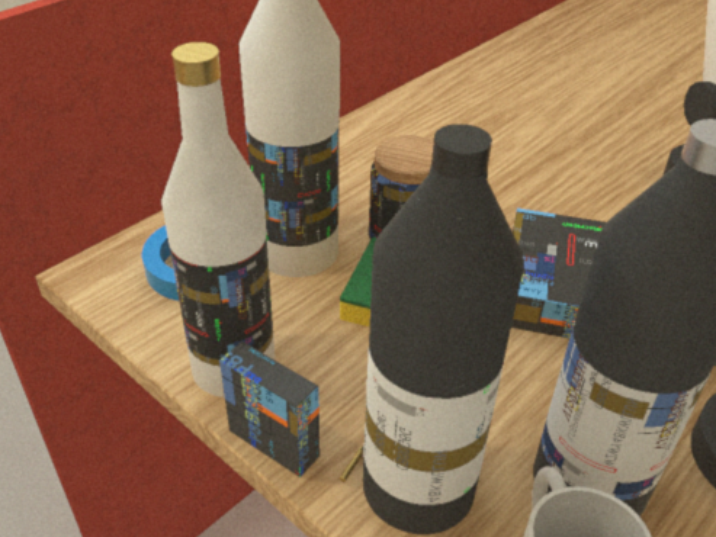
**Question:** The bottle located at (215,227) or pixel (328,402), farther from camera?
**Answer:** Pixel (328,402)

**Question:** what depth is pixel (539,402) at
**Answer:** 0.673 meters

**Question:** Could you estimate how far pixel (619,362) is from the camera?
**Answer:** 0.476 meters

